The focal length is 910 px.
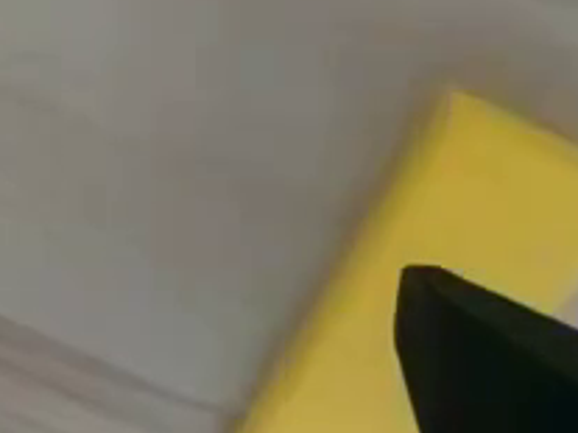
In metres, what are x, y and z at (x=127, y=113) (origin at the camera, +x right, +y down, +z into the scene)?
(-0.028, -0.018, 0.154)

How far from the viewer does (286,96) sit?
15.1 cm

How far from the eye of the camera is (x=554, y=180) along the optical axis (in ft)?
0.442

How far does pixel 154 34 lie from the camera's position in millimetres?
148

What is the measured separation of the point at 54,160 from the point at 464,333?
9.0 cm

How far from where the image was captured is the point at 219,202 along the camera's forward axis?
0.160m

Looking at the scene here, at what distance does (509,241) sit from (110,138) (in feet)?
0.220

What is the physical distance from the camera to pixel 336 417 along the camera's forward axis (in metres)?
0.155

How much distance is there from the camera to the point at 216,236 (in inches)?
6.41

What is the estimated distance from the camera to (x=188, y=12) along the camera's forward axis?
146 mm

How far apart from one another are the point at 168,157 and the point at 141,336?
0.038 meters

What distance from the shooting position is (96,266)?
169mm

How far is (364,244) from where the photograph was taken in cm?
15.1

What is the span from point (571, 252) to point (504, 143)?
0.018 m

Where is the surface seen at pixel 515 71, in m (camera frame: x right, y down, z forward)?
(0.033, -0.022, 0.144)

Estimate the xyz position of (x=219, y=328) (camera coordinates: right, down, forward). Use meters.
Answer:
(-0.014, 0.021, 0.171)
